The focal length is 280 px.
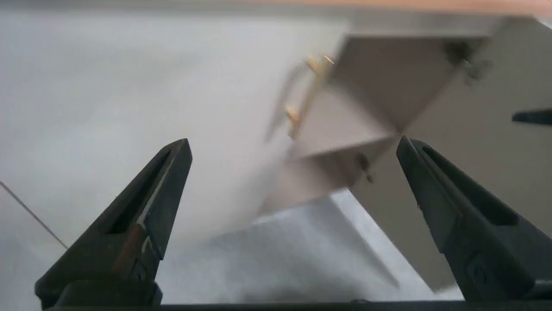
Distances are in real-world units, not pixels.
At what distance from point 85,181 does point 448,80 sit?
708 millimetres

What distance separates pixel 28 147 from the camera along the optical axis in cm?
26.7

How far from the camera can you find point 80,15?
196mm

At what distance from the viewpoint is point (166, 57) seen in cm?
25.5

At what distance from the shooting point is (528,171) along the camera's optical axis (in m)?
0.54

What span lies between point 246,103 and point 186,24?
0.443 ft

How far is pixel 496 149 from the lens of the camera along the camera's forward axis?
572mm

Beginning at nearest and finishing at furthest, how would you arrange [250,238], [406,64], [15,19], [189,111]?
[15,19], [189,111], [406,64], [250,238]

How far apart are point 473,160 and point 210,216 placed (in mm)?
599

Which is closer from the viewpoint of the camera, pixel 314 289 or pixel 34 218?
pixel 34 218

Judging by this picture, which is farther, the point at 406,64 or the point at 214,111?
the point at 406,64

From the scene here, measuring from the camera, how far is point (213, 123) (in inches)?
14.35

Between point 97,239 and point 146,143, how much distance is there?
11.41 inches

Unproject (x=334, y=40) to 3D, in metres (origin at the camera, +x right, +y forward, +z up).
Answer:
(0.070, 0.334, 0.142)

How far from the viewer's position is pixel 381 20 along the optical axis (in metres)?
0.34

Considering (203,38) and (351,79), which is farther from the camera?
(351,79)

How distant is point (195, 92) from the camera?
12.03 inches

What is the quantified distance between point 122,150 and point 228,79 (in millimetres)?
153

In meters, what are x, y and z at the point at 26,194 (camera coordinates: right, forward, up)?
(-0.288, 0.318, -0.041)

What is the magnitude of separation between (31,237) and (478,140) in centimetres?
82.2

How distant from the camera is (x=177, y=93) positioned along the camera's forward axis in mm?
295

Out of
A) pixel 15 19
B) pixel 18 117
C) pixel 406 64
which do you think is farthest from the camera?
pixel 406 64

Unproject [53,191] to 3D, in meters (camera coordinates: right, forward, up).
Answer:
(-0.270, 0.335, -0.039)
